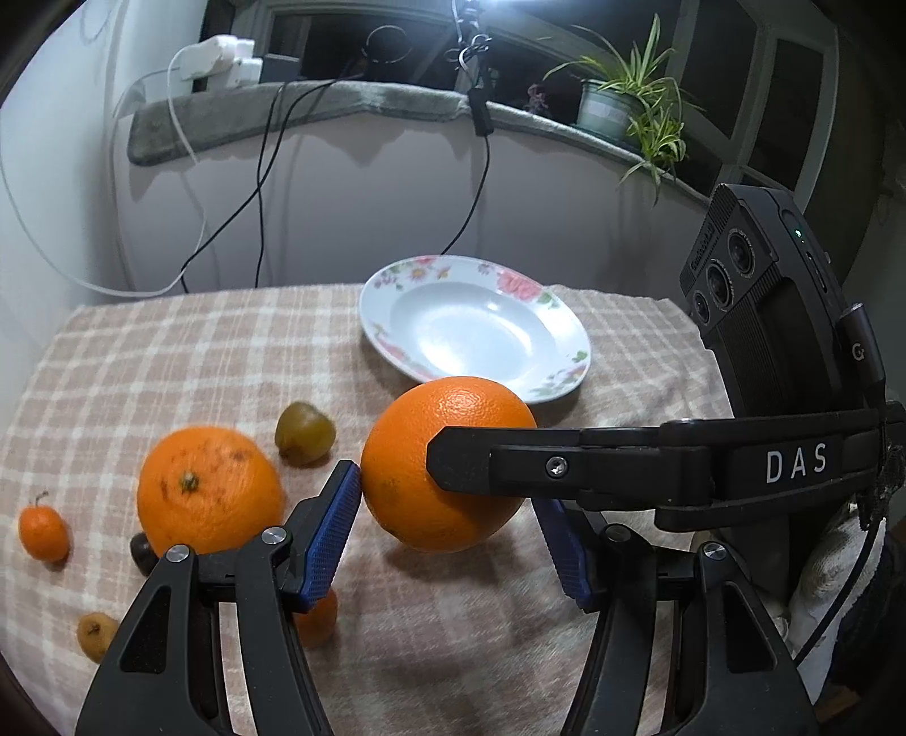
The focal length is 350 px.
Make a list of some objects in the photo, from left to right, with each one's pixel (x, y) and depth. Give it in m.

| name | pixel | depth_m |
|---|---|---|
| small brown fruit | [304, 435] | 0.164 |
| white floral plate | [431, 317] | 0.281 |

